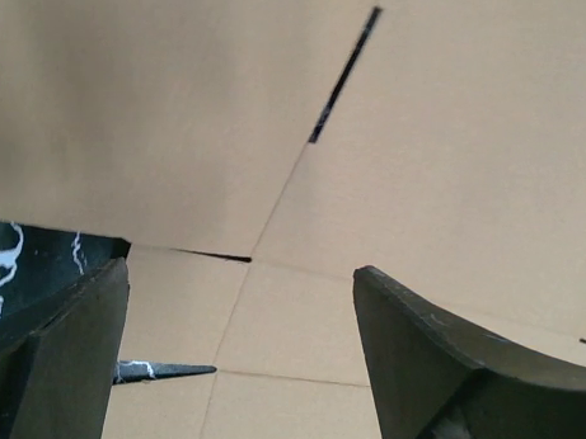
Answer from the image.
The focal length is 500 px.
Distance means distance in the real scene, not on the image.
What distance is there between the spot at (338, 104) and the spot at (225, 294)? Answer: 10.1 centimeters
What distance is there between the spot at (561, 4) and the spot at (22, 429)? Answer: 26.1 centimeters
What distance is there between the spot at (230, 340) and the spot at (439, 255)? Answer: 11.7 centimeters
